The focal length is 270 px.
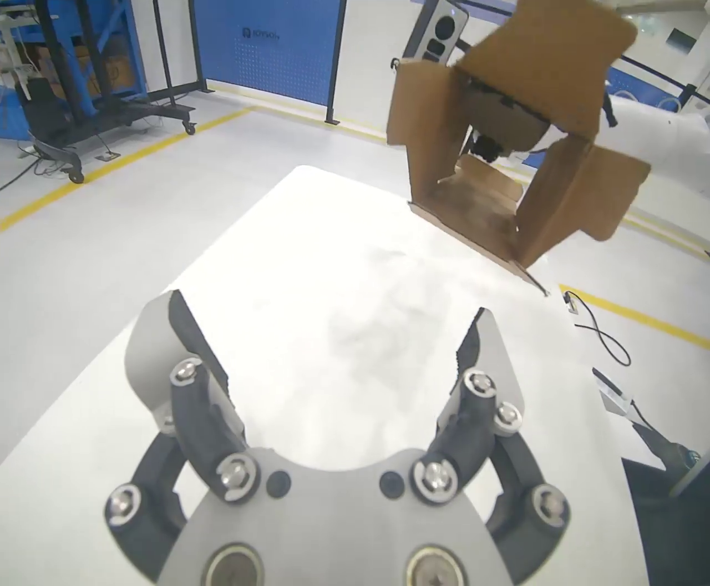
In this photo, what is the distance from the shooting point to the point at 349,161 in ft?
7.109

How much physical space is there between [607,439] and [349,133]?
2.992 m

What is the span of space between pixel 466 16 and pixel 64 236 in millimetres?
1669

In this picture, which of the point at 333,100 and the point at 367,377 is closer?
the point at 367,377

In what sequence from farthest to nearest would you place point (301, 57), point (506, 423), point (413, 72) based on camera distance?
point (301, 57), point (413, 72), point (506, 423)

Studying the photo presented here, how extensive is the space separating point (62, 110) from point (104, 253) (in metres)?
1.275

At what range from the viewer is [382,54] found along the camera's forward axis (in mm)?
2241

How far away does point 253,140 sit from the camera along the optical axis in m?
2.145

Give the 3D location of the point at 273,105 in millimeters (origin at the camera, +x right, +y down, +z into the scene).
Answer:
(-726, -2117, 2837)

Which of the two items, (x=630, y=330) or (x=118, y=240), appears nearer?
(x=118, y=240)

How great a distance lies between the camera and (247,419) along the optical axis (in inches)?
9.59

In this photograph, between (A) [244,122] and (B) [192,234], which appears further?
(A) [244,122]

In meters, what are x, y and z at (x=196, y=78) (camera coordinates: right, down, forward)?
(-1.577, -2.425, 2.772)

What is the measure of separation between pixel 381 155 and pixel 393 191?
0.681 m

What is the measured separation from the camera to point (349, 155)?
2.257m

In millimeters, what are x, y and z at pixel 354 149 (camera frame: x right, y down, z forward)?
(139, -1336, 2364)

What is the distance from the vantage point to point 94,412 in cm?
21.9

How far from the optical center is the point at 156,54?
2205 millimetres

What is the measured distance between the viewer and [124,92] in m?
2.067

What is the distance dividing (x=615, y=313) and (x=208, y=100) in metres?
3.924

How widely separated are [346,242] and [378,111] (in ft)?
9.126

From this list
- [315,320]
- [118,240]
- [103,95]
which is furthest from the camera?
[103,95]

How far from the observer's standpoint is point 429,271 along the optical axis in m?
0.447
